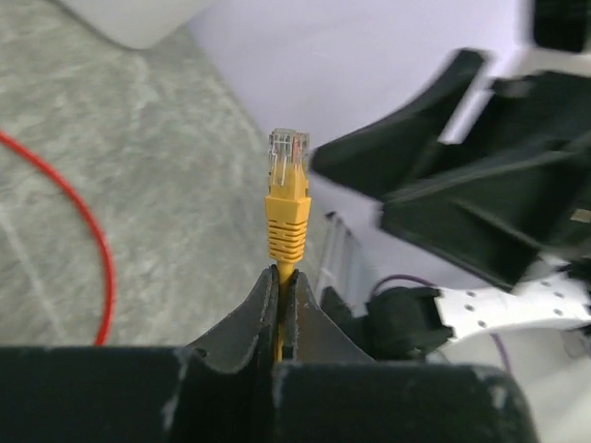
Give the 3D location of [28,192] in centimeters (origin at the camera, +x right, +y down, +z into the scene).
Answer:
(-18.9, -2.1, 28.9)

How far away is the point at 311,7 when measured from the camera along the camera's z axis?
578mm

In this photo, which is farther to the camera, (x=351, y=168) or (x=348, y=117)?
(x=348, y=117)

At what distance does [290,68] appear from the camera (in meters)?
0.627

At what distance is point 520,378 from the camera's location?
0.994 metres

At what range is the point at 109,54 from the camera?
0.425 m

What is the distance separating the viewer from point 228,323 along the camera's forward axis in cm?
9.4

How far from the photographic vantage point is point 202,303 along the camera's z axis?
37.9 centimetres

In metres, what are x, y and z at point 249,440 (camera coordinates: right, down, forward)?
(-0.007, 0.034, 0.061)

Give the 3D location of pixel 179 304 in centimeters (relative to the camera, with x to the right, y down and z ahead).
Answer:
(-10.2, 7.3, 35.7)

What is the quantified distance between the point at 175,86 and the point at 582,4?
0.423m

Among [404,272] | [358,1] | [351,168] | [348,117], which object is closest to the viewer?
[351,168]

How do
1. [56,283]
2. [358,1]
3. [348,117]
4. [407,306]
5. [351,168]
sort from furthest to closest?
[348,117] → [358,1] → [407,306] → [56,283] → [351,168]

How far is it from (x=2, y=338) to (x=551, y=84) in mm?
330

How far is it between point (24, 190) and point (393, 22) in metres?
0.505

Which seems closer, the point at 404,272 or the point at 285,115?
the point at 285,115

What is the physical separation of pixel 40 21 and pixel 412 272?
0.682 metres

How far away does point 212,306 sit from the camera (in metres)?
0.390

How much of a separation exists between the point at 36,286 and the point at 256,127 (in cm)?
43.1

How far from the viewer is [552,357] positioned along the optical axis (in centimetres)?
95.1

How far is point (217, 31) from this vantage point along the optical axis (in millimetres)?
617

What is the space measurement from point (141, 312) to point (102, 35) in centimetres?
29.8

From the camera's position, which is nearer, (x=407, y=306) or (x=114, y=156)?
(x=114, y=156)
